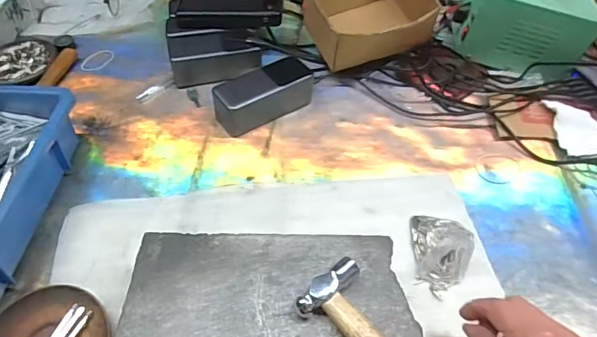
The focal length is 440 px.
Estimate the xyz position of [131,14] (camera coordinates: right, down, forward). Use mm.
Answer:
(-295, -270, 745)

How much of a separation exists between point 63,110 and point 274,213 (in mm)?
267

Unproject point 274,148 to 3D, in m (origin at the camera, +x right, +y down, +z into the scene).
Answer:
(-0.032, -0.025, 0.548)

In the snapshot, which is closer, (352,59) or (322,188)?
(322,188)

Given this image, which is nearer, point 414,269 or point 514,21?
point 414,269

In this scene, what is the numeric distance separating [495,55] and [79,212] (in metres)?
0.583

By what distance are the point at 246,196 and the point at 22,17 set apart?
1.727ft

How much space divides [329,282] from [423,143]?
271 mm

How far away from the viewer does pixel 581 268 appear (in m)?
0.456

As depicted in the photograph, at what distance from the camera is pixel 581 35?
60.0 cm

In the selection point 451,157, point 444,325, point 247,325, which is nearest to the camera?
point 247,325

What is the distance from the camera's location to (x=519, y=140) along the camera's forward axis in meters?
0.570

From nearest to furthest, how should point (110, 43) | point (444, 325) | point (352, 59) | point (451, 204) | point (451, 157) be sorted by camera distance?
1. point (444, 325)
2. point (451, 204)
3. point (451, 157)
4. point (352, 59)
5. point (110, 43)

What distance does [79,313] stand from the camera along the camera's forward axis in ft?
1.291

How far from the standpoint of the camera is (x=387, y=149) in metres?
0.560

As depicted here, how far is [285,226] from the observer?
0.474 m

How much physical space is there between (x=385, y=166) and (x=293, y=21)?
1.095ft

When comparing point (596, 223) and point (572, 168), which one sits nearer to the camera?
point (596, 223)

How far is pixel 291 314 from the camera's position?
0.357m

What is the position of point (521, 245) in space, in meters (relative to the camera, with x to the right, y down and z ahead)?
(0.227, 0.078, 0.474)

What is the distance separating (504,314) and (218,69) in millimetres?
462

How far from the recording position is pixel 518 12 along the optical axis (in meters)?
0.586

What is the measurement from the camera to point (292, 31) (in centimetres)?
71.9
